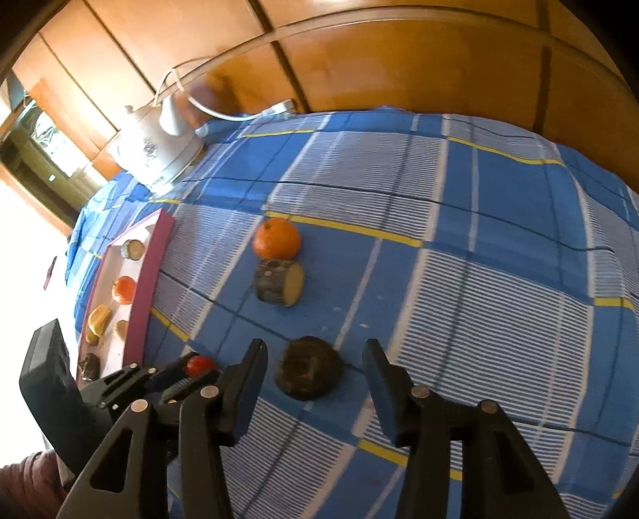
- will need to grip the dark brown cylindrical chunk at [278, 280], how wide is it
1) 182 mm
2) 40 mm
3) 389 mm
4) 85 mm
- 2
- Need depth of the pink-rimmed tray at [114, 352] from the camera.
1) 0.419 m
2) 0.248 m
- 2
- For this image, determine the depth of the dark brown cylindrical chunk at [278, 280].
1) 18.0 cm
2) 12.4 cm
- 1
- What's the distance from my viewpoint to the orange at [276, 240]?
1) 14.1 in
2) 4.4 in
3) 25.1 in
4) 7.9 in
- 4
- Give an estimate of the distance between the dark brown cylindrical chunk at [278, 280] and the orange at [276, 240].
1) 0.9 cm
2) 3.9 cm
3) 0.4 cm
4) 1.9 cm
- 2
